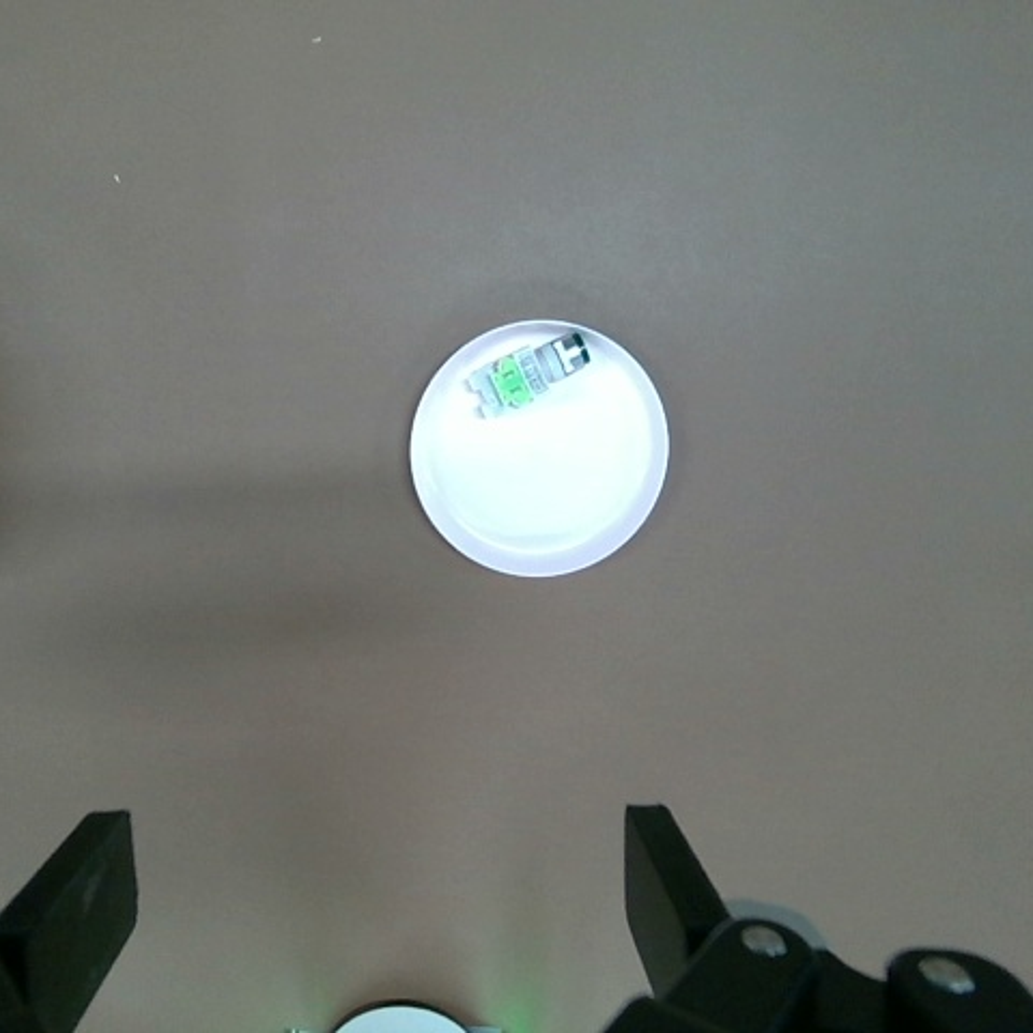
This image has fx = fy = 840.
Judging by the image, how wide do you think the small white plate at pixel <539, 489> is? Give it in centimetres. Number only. 18.6
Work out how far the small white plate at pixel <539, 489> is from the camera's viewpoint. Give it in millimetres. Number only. 615
